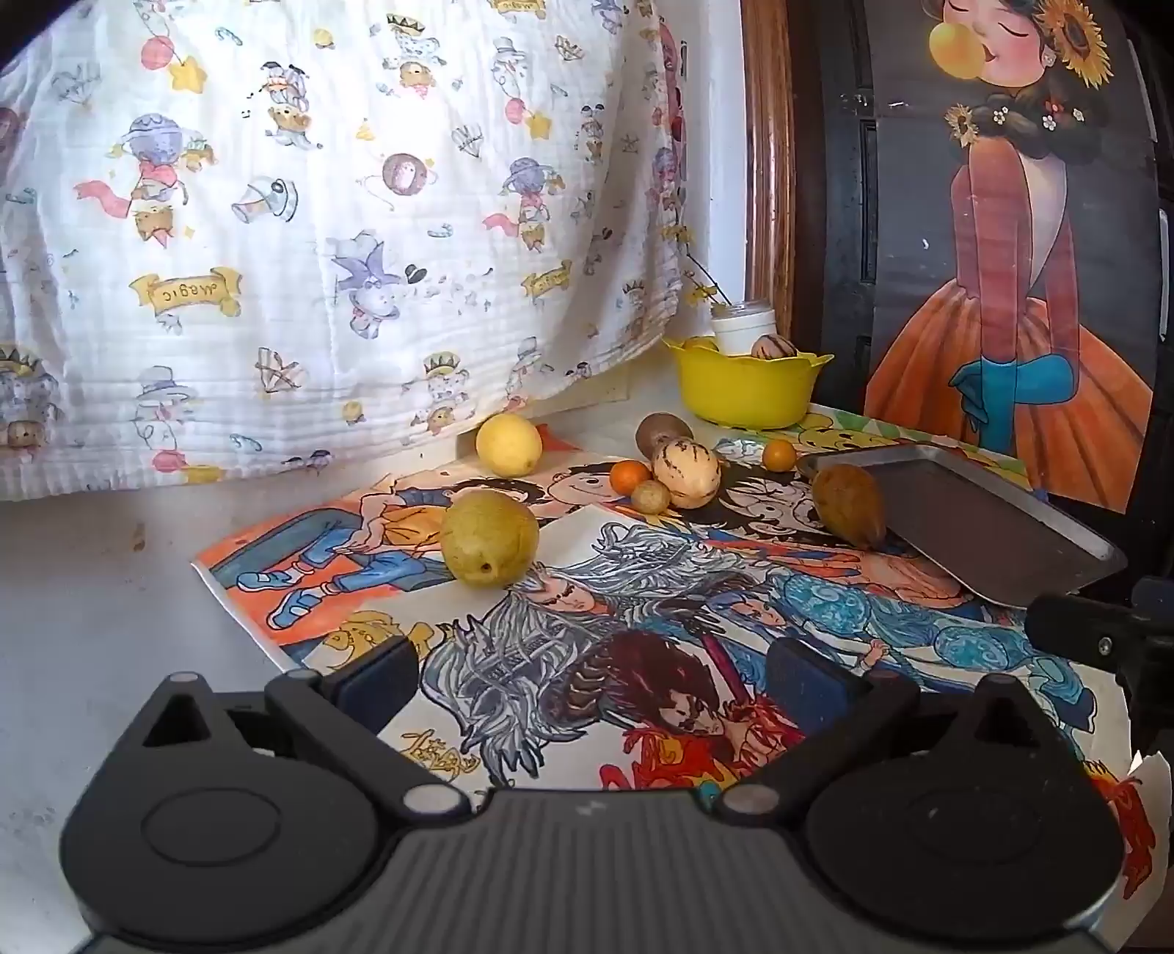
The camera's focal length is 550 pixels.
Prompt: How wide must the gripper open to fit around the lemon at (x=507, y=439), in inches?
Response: 2.3

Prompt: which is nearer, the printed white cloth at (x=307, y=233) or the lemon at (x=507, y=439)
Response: printed white cloth

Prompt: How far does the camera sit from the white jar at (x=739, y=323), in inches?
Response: 24.1

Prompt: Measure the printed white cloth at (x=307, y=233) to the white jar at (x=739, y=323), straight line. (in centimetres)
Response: 49.2

